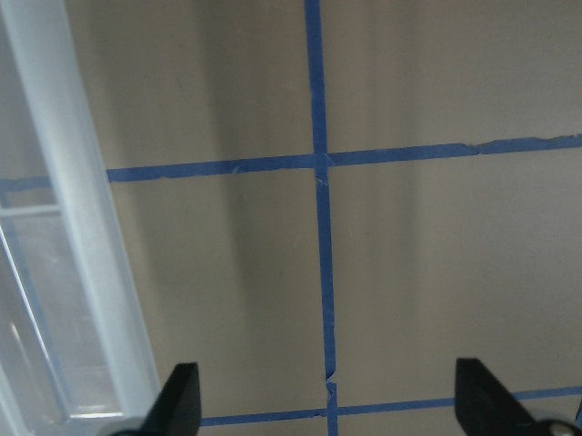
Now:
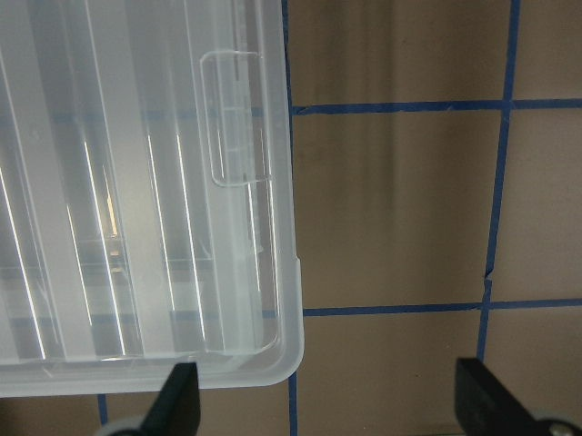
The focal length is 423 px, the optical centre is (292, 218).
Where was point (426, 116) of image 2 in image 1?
[202, 183]
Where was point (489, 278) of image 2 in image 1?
[332, 381]
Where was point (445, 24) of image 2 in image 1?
[204, 47]
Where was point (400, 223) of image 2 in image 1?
[196, 323]
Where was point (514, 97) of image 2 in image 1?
[330, 149]
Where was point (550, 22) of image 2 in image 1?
[372, 33]
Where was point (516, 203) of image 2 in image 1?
[354, 290]
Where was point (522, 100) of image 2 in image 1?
[342, 153]
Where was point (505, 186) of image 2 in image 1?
[335, 269]
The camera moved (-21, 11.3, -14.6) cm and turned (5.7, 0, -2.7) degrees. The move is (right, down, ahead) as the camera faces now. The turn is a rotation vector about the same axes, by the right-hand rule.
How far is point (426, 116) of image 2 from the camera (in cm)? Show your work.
Match in image 1: (202, 183)
Lens distortion: small
Without the rotation = (202, 183) rotated by (-5.7, 0, 2.7) degrees = (203, 221)
Disparity in x = 203 - 426 = -223 px
Pixels from centre = 203 - 292 = -89 px
Depth = (focal length × move right - pixels from centre × move ahead) / disparity = (423 × (-21) - (-89) × (-14.6)) / (-223) = (-8883 - 1299.4) / (-223) = -10182.4 / (-223) = 45.7 cm
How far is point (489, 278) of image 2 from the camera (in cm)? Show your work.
Match in image 1: (332, 381)
Lens distortion: small
Without the rotation = (332, 381) rotated by (-5.7, 0, 2.7) degrees = (325, 433)
Disparity in x = 325 - 489 = -164 px
Pixels from centre = 325 - 292 = 33 px
Depth = (focal length × move right - pixels from centre × move ahead) / disparity = (423 × (-21) - 33 × (-14.6)) / (-164) = (-8883 - (-481.8)) / (-164) = -8401.2 / (-164) = 51.2 cm
